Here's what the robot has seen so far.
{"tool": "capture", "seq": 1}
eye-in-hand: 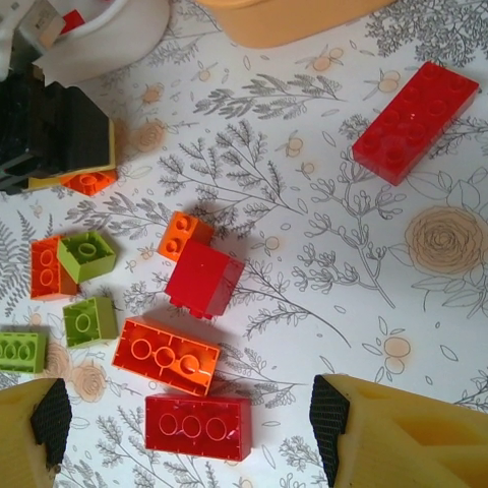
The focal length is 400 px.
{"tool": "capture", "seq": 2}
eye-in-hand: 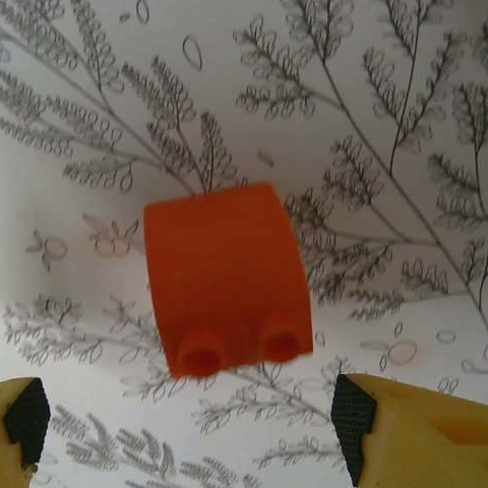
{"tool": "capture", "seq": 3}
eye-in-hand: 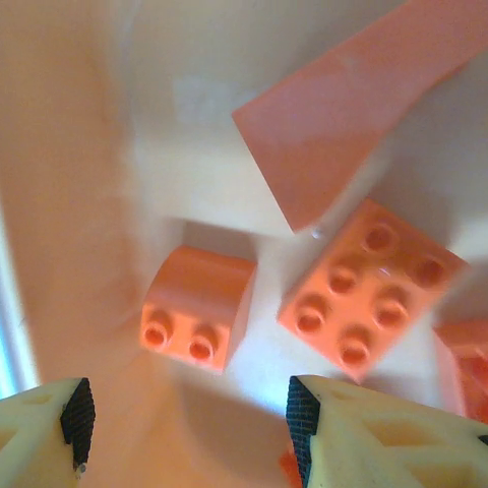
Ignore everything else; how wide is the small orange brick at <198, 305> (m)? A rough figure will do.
0.03 m
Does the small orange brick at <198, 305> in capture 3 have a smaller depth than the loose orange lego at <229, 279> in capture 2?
nope
